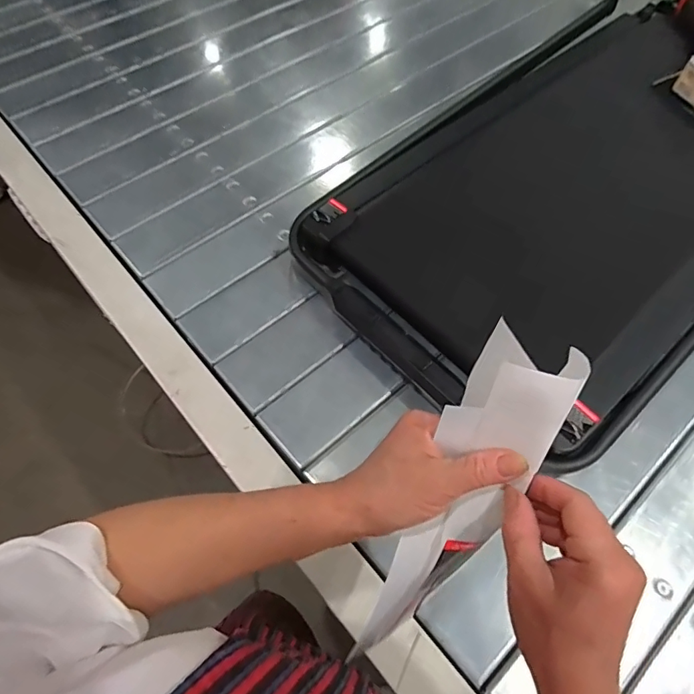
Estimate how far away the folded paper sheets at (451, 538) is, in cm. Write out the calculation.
Edges: (521, 346), (348, 663)
Actual size: about 23.7 cm
Size in the image = sqrt((521 - 348)^2 + (663 - 346)^2) = 361 px
Focal length: about 480 px
Depth = focal length * actual size / size in the image = 480 * 23.7 / 361 = 31.5 cm
